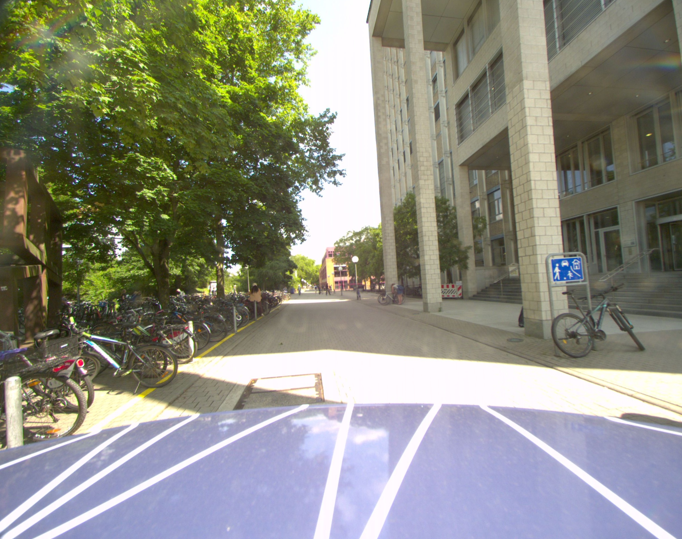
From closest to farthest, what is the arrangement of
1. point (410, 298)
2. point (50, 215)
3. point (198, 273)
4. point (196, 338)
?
point (196, 338) → point (50, 215) → point (410, 298) → point (198, 273)

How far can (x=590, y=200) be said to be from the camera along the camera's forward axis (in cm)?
1378

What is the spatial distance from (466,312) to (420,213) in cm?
468

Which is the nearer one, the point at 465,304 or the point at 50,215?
the point at 50,215

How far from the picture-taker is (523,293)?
561 centimetres

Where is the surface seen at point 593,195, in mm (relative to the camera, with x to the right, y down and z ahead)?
(13861, -4021, 13637)

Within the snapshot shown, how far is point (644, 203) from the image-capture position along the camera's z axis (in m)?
11.9

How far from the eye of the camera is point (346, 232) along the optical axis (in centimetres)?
5651

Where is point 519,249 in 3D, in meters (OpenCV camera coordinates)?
(4.06, -0.45, 5.68)

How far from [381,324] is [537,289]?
5.26 m

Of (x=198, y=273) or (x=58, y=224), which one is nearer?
(x=58, y=224)

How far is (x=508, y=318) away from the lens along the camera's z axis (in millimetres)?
8904

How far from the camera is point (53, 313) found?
28.6ft

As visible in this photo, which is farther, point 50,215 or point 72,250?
point 72,250

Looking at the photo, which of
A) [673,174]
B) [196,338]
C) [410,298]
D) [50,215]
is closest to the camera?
[196,338]

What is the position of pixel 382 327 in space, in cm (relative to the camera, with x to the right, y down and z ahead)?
(146, 200, 873)

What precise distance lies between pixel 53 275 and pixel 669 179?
23.6 meters

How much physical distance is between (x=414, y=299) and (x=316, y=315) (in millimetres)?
10017

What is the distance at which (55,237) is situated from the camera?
30.0 feet

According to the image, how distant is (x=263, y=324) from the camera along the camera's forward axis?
10.7 metres

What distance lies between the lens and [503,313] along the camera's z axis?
1015cm

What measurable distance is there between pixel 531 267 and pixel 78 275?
60.5 ft

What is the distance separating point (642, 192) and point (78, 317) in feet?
99.6
